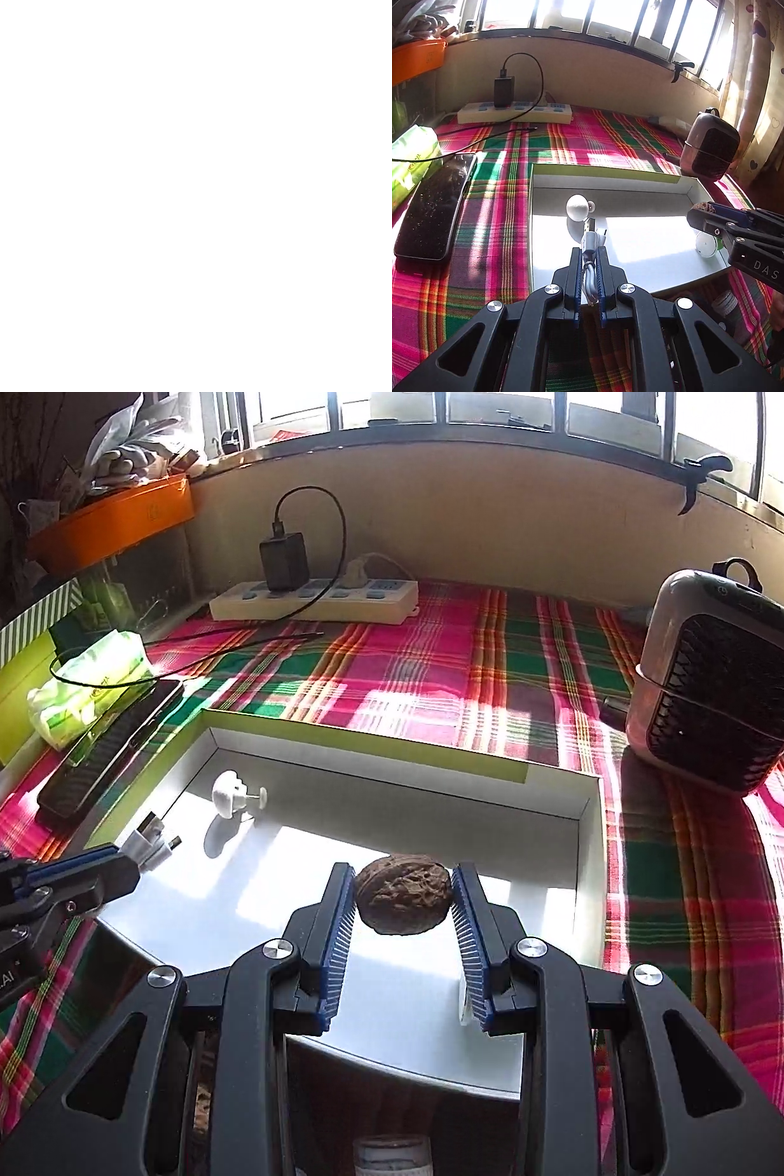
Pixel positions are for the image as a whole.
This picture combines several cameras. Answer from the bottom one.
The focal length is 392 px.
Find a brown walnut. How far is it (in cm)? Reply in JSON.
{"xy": [403, 898], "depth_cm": 10.7}
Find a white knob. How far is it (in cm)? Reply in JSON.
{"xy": [229, 792], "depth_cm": 20.0}
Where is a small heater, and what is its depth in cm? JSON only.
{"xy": [727, 706], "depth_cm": 16.3}
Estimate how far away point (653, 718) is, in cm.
19.8
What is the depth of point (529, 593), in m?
0.439
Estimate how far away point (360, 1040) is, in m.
0.131
